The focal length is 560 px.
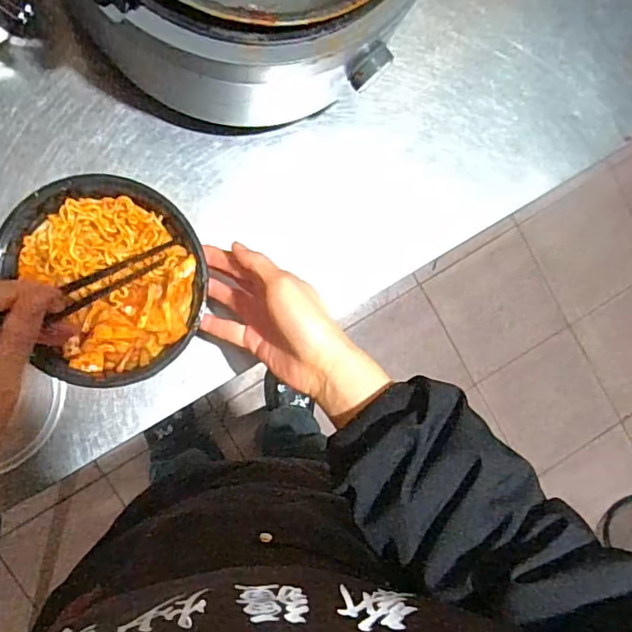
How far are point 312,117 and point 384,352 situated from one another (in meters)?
0.946

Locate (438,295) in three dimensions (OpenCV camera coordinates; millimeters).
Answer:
(326, -44, 1542)

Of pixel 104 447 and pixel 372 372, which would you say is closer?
pixel 372 372

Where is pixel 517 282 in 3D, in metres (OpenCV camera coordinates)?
(0.556, -0.081, 1.615)

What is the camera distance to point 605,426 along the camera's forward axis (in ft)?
5.493

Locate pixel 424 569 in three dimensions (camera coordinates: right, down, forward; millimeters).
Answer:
(68, 163, 347)

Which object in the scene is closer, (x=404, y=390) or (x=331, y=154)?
(x=404, y=390)

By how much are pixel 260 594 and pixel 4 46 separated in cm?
55.2

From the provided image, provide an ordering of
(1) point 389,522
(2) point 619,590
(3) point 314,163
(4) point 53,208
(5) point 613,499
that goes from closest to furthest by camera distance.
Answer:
(2) point 619,590 < (1) point 389,522 < (4) point 53,208 < (3) point 314,163 < (5) point 613,499

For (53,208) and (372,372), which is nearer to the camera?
(372,372)

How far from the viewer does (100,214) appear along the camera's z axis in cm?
47.1

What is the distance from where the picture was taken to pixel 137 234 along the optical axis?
48.1cm

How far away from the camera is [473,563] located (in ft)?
1.104

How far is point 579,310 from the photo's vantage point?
1673 millimetres

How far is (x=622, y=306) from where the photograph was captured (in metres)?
1.699

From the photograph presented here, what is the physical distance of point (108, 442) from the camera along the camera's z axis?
0.541 meters

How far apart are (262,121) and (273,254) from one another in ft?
0.429

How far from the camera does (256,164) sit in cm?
58.8

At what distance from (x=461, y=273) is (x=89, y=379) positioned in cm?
126.2

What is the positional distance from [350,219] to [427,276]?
0.949m

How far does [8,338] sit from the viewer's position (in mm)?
319

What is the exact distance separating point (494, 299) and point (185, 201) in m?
1.201

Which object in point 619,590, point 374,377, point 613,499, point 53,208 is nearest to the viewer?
point 619,590
